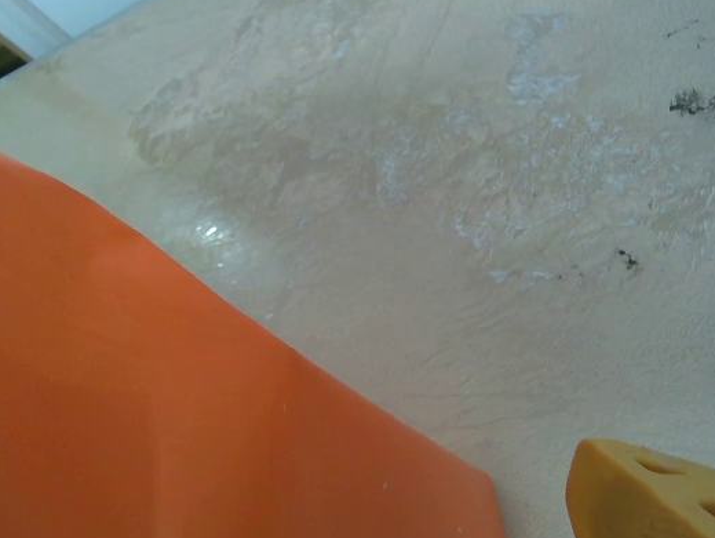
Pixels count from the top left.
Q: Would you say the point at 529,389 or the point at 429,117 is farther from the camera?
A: The point at 429,117.
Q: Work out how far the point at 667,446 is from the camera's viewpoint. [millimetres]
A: 185 millimetres.
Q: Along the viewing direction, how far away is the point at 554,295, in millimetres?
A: 219 millimetres.
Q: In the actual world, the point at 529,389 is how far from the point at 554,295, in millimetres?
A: 39 millimetres.
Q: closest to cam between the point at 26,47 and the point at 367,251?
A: The point at 367,251.
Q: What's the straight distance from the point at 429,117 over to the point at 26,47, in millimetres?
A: 555 millimetres.
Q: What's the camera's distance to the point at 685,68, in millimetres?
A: 233 millimetres.
